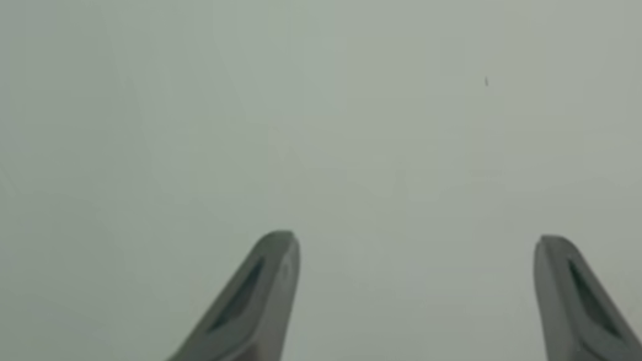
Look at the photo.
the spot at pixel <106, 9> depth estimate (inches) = 26.3
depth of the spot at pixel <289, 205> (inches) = 26.4
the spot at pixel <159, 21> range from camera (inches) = 25.9
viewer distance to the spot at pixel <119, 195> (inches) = 28.0
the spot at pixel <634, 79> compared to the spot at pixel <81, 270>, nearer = spot at pixel <634, 79>
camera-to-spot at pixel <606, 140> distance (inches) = 22.8
